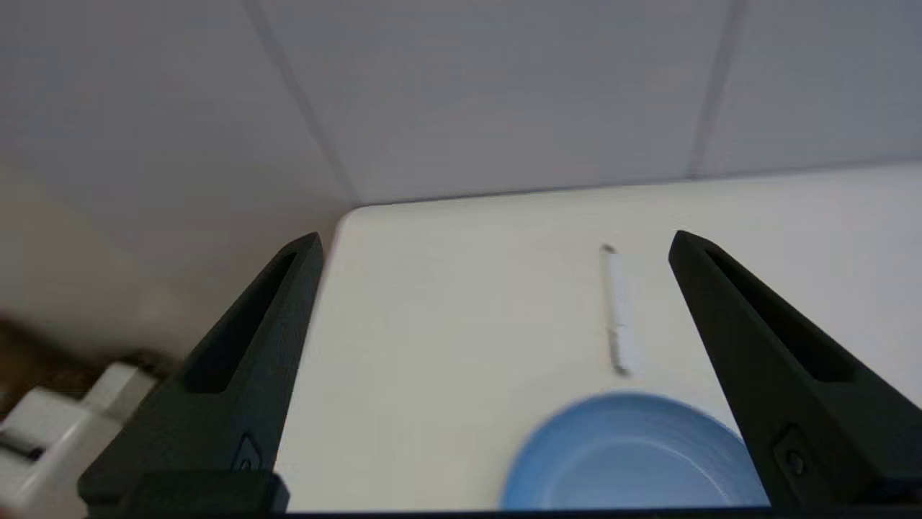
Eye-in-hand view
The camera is 40.2cm above the table.
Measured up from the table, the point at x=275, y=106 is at 15.7cm.
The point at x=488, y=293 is 0.0cm above the table.
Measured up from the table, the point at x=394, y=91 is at 15.4cm.
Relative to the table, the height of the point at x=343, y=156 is 8.1cm.
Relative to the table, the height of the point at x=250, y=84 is 18.4cm.
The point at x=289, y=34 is 22.6cm above the table.
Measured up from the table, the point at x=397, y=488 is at 0.0cm.
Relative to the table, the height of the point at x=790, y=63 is 13.1cm.
